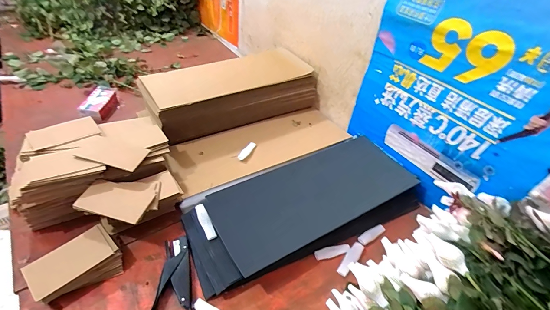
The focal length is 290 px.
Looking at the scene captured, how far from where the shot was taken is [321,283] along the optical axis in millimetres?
638

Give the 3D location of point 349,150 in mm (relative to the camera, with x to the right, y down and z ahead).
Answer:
(233, -13, 919)

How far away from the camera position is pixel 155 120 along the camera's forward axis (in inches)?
32.62

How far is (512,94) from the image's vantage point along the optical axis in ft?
2.012

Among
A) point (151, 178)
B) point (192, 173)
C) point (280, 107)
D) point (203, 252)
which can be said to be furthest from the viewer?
point (280, 107)

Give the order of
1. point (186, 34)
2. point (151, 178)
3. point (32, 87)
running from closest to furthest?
1. point (151, 178)
2. point (32, 87)
3. point (186, 34)

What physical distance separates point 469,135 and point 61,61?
4.949ft

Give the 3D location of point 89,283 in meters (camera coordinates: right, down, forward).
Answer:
(-0.379, 0.262, 0.599)

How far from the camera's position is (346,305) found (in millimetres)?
584

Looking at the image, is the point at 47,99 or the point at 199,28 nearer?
the point at 47,99

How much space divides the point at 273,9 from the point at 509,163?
111.3 centimetres

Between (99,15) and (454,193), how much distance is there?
183.2 centimetres

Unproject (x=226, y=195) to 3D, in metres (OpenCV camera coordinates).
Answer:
(-0.121, 0.100, 0.731)

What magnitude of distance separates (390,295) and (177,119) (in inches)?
26.67

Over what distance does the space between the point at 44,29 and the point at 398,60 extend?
1.763m

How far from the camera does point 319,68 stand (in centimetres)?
107.9

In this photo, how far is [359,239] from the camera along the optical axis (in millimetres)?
723

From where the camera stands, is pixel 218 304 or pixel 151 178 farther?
pixel 151 178

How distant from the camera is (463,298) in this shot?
47.1cm

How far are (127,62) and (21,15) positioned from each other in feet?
3.347

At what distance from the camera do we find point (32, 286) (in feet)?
1.813

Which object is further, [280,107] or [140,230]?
[280,107]

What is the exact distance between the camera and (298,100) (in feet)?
3.536
